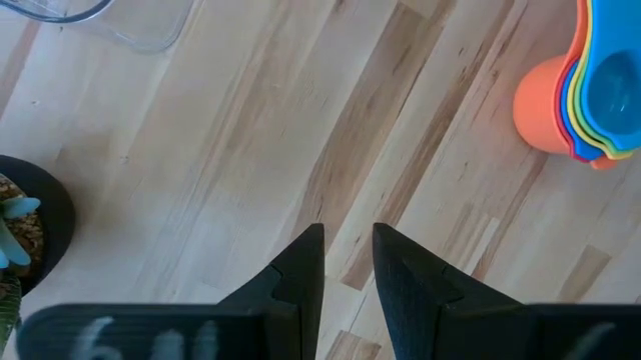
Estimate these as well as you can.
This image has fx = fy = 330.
Input: Is the potted plant left or right of the robot hand?
Output: Left
Input: Ignoring left-right and up-down, how far ahead of the fingers along the gripper's pointing direction is the potted plant?
Output: About 77 millimeters
